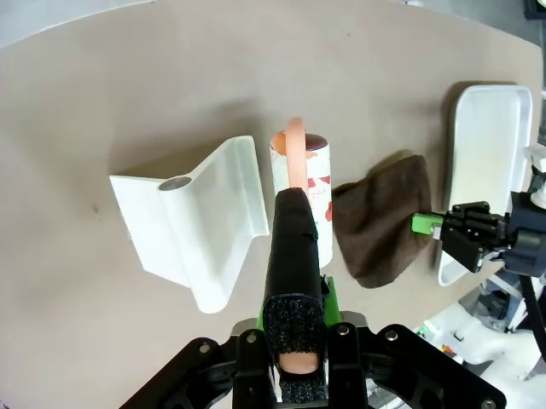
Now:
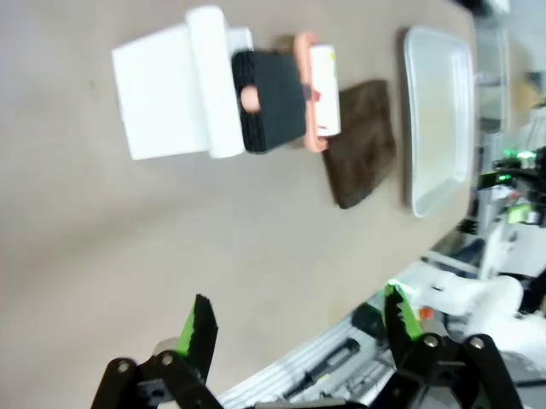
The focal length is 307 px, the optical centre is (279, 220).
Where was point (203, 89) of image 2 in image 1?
[180, 261]
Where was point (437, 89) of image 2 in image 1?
[489, 147]
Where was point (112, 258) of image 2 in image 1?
[129, 337]
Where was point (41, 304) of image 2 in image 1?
[74, 362]
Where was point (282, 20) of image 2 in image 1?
[297, 111]
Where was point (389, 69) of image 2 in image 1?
[431, 139]
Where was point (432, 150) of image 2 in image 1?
hidden
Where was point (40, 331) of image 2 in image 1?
[73, 377]
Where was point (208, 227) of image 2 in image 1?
[213, 315]
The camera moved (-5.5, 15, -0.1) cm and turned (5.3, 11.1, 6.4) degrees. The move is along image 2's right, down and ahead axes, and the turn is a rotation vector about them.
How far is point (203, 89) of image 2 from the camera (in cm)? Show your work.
In image 1: (180, 261)
Lens distortion: too large to triangulate
Depth: about 19.7 cm
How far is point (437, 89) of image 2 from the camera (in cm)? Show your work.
In image 1: (489, 147)
Lens distortion: too large to triangulate
Depth: about 55.0 cm
